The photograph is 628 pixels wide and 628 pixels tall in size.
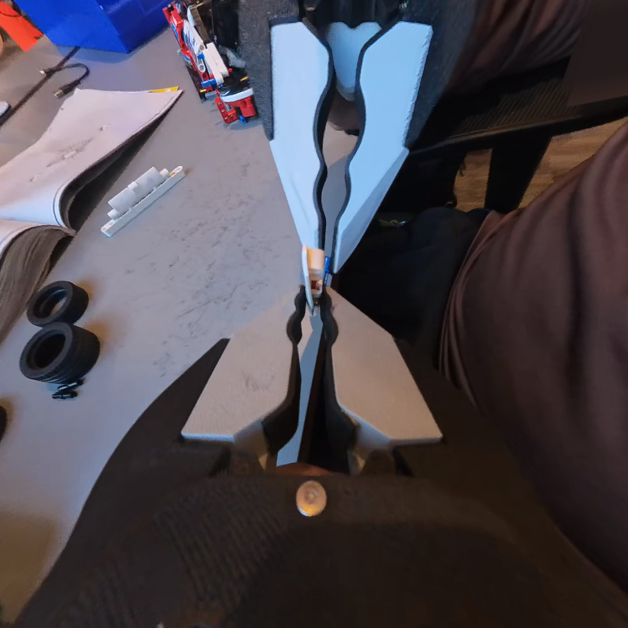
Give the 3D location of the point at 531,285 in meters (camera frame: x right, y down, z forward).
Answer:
(0.140, -0.018, 0.170)

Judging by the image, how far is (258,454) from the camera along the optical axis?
0.230 feet

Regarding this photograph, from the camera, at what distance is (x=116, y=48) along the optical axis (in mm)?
462

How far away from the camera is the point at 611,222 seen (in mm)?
142

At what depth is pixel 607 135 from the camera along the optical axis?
1018 mm

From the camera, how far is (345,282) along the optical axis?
28.7 centimetres

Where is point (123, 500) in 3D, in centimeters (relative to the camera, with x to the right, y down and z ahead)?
(-3.8, 3.7, 5.3)

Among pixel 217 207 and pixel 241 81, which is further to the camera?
pixel 241 81

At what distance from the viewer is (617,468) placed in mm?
127

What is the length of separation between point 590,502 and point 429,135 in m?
0.288

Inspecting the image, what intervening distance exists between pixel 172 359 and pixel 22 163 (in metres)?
0.386

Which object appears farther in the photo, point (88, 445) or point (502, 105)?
point (502, 105)

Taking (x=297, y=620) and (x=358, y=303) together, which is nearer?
(x=297, y=620)

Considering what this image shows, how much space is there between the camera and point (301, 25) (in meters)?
0.107

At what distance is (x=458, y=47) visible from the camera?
0.101 m

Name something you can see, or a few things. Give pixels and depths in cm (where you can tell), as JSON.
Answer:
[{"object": "white beam assembly", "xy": [142, 200], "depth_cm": 26.7}, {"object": "blue pin", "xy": [327, 265]}, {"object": "grey table", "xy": [203, 271], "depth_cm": 22.4}, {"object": "blue bin", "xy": [95, 20], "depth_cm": 42.7}, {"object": "open instruction booklet", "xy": [85, 136], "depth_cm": 35.4}]

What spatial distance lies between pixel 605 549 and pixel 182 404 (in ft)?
0.765

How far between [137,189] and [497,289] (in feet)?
1.084
